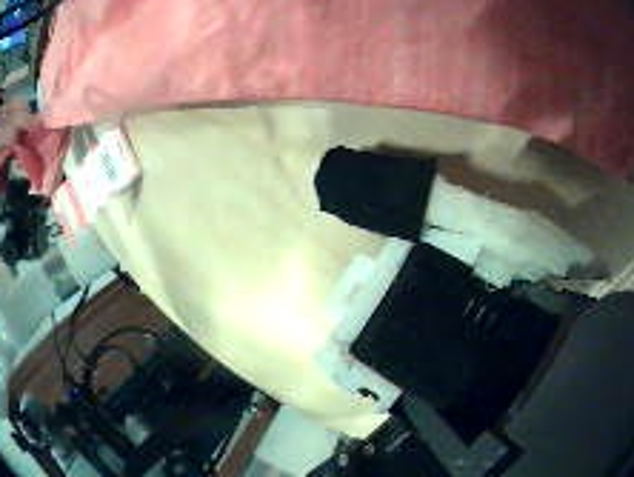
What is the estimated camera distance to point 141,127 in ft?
0.271

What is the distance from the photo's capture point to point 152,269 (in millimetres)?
170

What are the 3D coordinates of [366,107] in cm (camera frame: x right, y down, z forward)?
(1.2, -3.2, 4.7)

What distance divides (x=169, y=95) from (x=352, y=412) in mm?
247

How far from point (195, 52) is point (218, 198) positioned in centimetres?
5.8

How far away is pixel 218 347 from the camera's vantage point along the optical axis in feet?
0.637

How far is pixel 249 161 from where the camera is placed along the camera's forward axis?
0.223ft

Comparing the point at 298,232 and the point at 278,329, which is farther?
the point at 278,329

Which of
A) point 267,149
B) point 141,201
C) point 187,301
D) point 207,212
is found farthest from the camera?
point 187,301

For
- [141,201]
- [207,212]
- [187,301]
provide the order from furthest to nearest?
[187,301], [141,201], [207,212]

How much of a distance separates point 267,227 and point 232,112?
0.042 m

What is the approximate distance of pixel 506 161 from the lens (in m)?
0.039

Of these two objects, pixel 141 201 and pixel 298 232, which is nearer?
pixel 298 232

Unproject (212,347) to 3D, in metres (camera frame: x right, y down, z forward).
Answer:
(-0.112, 0.119, 0.206)

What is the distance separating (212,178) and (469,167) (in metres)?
0.087

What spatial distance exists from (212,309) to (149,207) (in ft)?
0.275

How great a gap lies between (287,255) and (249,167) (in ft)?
0.118

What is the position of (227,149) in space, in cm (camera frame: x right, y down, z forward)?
(-3.2, -3.1, 6.9)

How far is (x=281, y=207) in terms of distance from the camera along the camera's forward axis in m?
0.072

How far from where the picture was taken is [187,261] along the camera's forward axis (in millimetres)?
125

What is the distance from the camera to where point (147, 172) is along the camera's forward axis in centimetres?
9.9

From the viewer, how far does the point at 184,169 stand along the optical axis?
8.4 centimetres

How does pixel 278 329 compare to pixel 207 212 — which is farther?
pixel 278 329
